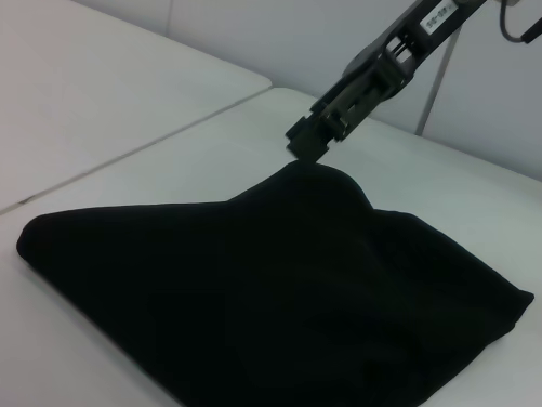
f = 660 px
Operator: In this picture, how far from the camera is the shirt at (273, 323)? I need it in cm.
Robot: Roughly 43.9 centimeters.
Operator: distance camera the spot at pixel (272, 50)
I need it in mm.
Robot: Roughly 909 millimeters.
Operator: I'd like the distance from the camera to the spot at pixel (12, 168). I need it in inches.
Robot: Roughly 21.3 inches.
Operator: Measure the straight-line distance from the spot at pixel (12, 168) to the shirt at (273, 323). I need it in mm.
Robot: Roughly 258 millimeters.
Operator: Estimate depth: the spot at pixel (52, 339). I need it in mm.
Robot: Roughly 383 millimeters.
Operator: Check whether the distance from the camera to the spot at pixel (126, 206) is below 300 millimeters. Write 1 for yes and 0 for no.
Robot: 0
